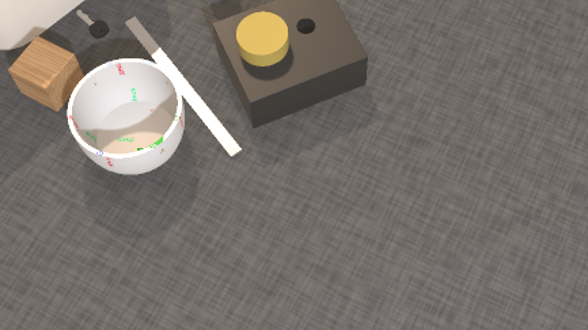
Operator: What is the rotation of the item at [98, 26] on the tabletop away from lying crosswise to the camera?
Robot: 44 deg
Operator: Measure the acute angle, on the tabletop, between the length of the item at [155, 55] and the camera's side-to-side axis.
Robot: 54 deg
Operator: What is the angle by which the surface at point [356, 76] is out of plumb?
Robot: 0 deg
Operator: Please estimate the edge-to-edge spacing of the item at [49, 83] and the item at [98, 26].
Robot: 4 centimeters
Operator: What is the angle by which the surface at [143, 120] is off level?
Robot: 0 deg
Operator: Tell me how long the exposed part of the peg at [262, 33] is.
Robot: 2 centimeters
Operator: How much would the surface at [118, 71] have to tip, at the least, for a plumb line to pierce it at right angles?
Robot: 87 deg
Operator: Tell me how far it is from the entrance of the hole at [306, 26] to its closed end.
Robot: 2 centimeters
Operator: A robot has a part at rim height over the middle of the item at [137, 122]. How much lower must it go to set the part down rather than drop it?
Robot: 6 centimeters
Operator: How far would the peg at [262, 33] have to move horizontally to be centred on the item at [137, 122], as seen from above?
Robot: 14 centimeters
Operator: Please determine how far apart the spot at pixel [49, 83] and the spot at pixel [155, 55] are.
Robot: 11 centimeters
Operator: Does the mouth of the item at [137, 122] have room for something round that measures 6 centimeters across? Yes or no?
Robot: yes
